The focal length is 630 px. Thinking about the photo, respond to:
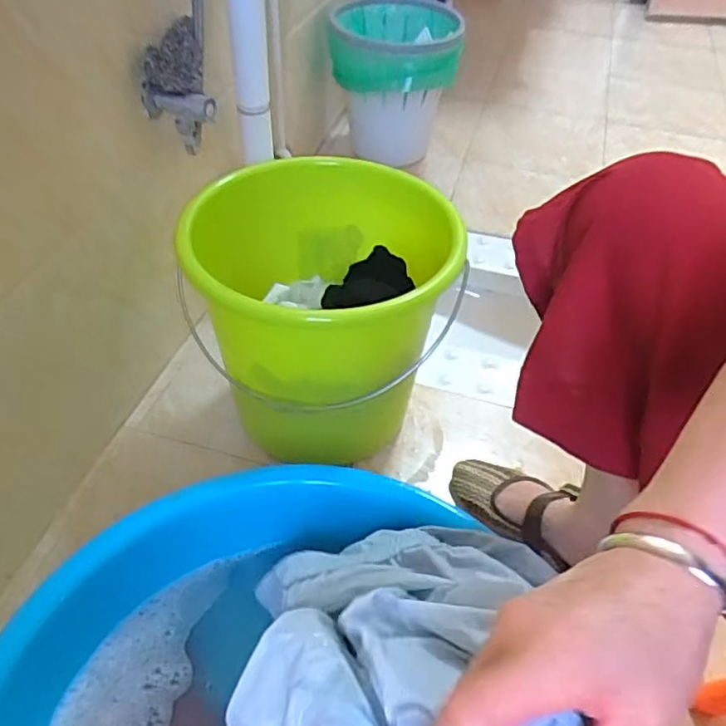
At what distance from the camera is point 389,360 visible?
0.669 meters

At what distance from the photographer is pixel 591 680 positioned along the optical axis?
22.8 cm

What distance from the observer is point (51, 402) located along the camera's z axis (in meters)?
0.699

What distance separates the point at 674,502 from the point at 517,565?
25.4 cm

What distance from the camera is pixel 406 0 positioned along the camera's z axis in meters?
1.263

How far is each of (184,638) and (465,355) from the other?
22.70 inches

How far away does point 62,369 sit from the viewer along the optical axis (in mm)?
705

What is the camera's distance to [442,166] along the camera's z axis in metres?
1.384

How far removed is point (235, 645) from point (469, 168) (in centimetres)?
109.6

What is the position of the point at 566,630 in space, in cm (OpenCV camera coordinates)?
(7.7, 10.2, 23.8)

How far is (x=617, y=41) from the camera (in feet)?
6.419

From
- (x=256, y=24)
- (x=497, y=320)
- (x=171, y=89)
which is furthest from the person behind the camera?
(x=497, y=320)

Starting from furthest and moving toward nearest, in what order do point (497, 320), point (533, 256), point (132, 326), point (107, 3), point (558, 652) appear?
point (497, 320) → point (132, 326) → point (107, 3) → point (533, 256) → point (558, 652)

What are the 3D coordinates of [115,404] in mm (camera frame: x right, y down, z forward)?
(-322, 55, 818)

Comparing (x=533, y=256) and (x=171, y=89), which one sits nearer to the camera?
(x=533, y=256)

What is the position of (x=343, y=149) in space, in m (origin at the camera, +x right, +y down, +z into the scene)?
(-0.046, -0.498, 1.468)

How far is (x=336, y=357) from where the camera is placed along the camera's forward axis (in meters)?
0.641

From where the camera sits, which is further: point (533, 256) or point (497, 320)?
point (497, 320)

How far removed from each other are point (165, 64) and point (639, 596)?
711 mm

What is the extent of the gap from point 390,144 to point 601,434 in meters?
1.097

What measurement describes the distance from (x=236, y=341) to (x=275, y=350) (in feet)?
0.148

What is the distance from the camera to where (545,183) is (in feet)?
4.206
